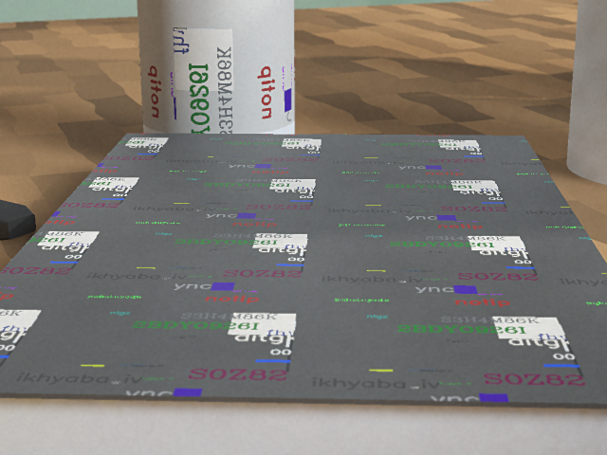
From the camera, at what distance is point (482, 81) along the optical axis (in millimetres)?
573

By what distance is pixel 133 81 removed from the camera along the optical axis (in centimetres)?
58.0

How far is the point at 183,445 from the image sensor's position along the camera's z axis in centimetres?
19.1

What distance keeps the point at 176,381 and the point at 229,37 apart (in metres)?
0.207

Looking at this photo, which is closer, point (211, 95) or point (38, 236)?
point (38, 236)

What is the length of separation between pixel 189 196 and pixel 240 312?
0.288ft

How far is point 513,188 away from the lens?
0.311 meters

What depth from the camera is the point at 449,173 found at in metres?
0.326

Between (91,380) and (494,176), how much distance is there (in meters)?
0.167

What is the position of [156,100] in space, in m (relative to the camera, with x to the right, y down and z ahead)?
(-0.053, -0.045, 0.391)

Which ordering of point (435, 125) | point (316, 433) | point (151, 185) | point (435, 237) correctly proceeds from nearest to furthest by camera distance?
point (316, 433)
point (435, 237)
point (151, 185)
point (435, 125)

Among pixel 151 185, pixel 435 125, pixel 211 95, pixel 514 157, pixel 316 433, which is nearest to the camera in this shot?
pixel 316 433

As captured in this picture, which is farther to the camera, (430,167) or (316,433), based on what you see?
(430,167)

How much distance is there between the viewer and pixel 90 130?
46.5 cm

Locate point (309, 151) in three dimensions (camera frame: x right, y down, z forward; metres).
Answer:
(0.002, -0.025, 0.355)

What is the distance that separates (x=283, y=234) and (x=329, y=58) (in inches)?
15.55

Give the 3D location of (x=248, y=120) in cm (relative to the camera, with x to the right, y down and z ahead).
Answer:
(-2.0, -3.8, 38.7)

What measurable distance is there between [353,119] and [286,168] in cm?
15.5

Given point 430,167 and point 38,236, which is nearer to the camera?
point 38,236

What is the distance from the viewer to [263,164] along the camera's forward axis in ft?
1.109

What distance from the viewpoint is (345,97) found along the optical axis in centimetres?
53.4

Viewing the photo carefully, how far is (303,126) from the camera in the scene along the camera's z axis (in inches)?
18.54

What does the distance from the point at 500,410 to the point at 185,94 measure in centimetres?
22.5
